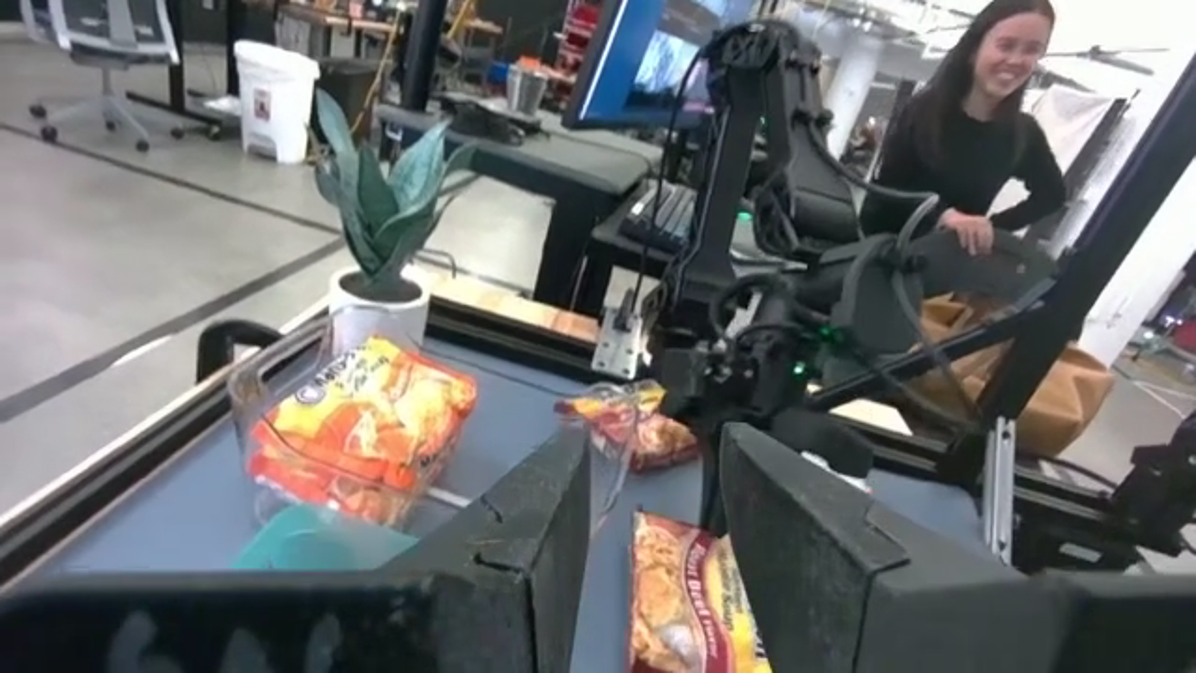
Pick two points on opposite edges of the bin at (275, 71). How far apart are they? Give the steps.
Actual span ~ 58.7 cm
Opposite edges: (261, 152), (278, 49)
Span in pixels = sqrt((278 - 261)**2 + (152 - 49)**2) = 104 px
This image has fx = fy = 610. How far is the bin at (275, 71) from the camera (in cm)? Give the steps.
Depth = focal length * actual span / span in pixels = 610 * 58.7 / 104 = 344.3 cm
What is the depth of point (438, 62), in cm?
106.2
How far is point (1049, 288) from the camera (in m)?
0.590
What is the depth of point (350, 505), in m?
0.400
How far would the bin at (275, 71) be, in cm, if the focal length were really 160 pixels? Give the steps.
Depth = focal length * actual span / span in pixels = 160 * 58.7 / 104 = 90.3 cm
